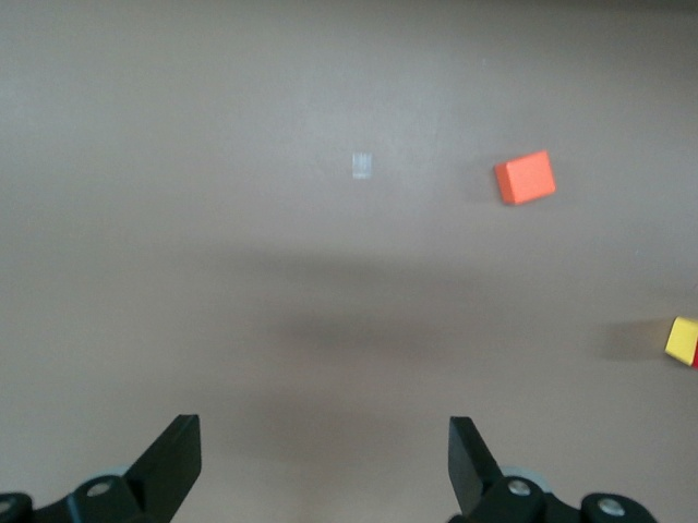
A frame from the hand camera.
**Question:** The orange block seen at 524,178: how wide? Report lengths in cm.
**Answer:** around 6.4 centimetres

